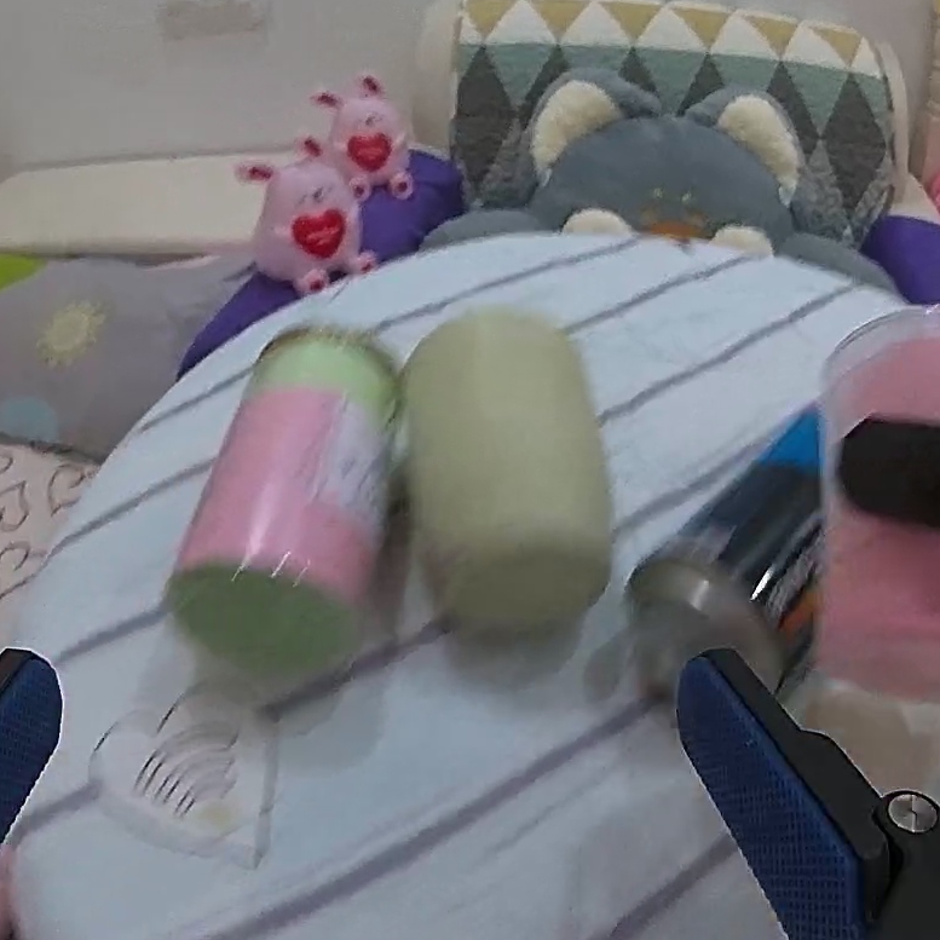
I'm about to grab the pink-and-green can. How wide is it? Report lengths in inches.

2.4 in.

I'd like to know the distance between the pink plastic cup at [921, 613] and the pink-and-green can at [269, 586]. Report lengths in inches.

6.8 in.

